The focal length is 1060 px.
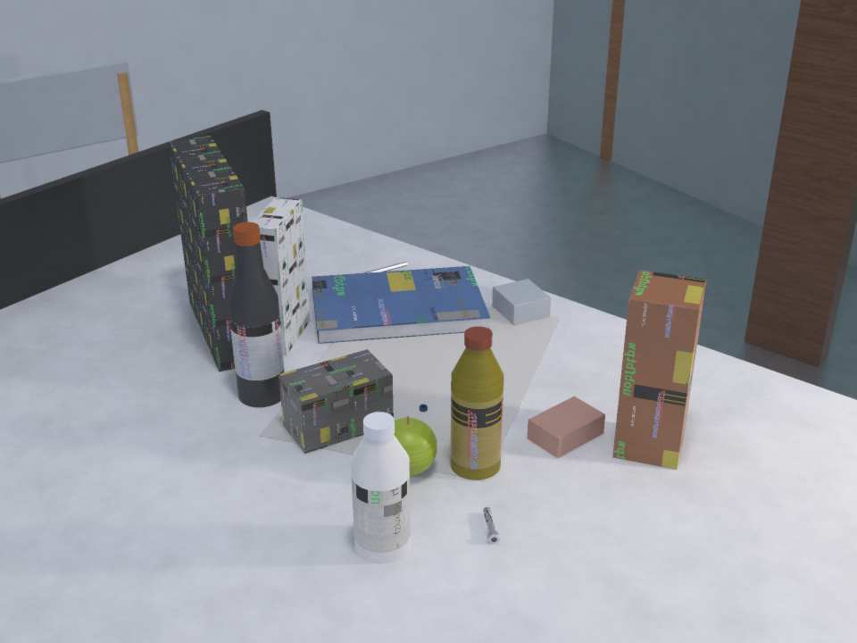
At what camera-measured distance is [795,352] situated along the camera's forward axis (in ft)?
10.154

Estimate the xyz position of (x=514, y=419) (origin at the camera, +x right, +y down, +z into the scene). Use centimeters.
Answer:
(10.5, 11.9, 129.3)

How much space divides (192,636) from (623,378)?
0.525 metres

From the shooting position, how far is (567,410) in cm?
125.8

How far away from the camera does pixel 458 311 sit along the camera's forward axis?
1485mm

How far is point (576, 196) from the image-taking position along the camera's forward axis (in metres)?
4.174

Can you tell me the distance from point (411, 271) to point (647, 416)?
0.520m

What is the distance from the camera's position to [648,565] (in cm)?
106.9

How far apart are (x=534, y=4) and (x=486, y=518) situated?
3714 mm

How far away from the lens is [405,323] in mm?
1454

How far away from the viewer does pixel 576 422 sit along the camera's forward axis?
1236 millimetres

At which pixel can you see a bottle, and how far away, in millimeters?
(477, 408), 1141 millimeters

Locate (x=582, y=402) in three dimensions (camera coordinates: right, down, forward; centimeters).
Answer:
(18.5, 9.7, 127.3)

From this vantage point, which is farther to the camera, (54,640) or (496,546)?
(496,546)

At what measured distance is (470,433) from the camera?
1158mm

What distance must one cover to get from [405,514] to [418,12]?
3411mm

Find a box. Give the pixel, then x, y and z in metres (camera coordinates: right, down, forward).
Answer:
(334, 398), at (-0.108, 0.089, 1.217)

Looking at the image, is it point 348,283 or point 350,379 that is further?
point 348,283
